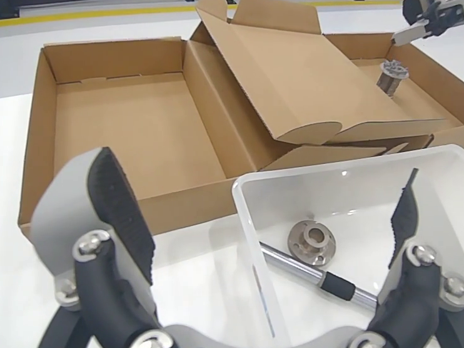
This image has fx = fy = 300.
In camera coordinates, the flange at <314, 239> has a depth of 34.7 centimeters.
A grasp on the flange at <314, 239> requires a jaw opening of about 5.7 centimeters.
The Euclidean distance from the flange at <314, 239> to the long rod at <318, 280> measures 4.5 centimeters.
